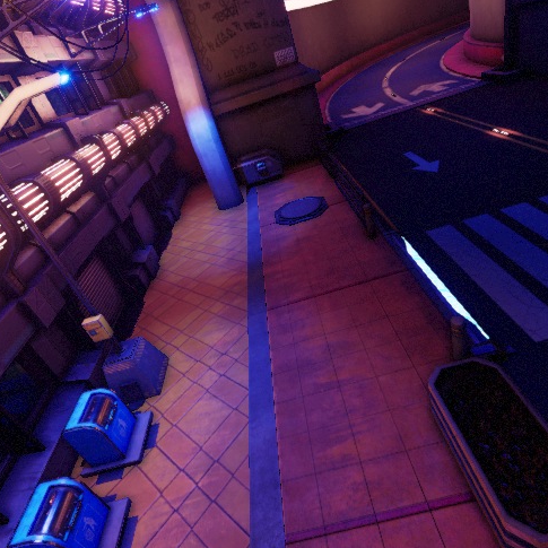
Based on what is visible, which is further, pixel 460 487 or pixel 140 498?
pixel 140 498

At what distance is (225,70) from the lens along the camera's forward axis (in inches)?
650

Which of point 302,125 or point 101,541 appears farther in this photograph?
point 302,125

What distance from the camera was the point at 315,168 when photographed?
17013mm

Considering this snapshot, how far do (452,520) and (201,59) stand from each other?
18267mm

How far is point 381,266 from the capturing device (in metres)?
9.36

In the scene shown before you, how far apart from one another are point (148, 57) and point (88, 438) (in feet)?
59.5

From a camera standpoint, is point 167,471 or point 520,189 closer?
point 167,471

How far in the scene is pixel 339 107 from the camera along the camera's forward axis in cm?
2771

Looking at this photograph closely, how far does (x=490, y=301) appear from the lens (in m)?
7.60

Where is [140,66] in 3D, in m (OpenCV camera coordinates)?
(-6.83, -10.70, 17.88)

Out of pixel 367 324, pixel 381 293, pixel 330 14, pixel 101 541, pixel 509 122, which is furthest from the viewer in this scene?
pixel 330 14

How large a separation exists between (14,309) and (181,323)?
401 cm

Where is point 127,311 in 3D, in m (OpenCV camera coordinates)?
(-4.55, 1.11, 11.33)

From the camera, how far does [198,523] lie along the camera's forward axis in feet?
18.6

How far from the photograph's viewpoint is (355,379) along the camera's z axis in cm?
685

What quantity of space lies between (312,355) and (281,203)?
333 inches

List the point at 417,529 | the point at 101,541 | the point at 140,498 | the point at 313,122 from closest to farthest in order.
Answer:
the point at 417,529 < the point at 101,541 < the point at 140,498 < the point at 313,122

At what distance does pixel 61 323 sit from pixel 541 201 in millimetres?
12790

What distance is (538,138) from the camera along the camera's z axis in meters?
13.0

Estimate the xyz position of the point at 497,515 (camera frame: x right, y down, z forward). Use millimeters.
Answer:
(2464, 2641, 4157)

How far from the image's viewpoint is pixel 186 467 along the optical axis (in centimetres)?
646

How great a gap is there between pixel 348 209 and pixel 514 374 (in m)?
7.60
